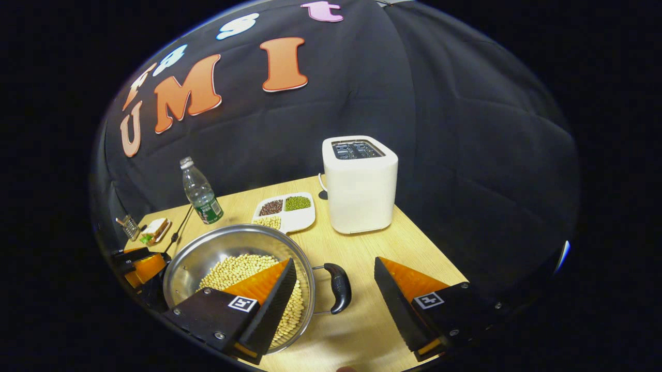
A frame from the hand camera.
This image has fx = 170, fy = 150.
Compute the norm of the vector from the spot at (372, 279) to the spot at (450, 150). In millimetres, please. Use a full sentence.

The spot at (372, 279) and the spot at (450, 150) are 576 millimetres apart.

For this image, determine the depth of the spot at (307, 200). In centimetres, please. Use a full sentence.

Along the camera's viewing axis, the spot at (307, 200) is 42.0 centimetres out.

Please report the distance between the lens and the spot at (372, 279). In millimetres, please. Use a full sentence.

In this image, the depth of the spot at (372, 279) is roughly 210 millimetres.

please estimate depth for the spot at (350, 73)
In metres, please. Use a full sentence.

From the viewpoint of this photo, the spot at (350, 73) is 0.497 metres away.

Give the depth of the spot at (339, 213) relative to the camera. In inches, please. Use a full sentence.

From the viewpoint of this photo, the spot at (339, 213) is 11.0 inches away.

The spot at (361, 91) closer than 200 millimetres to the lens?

No.

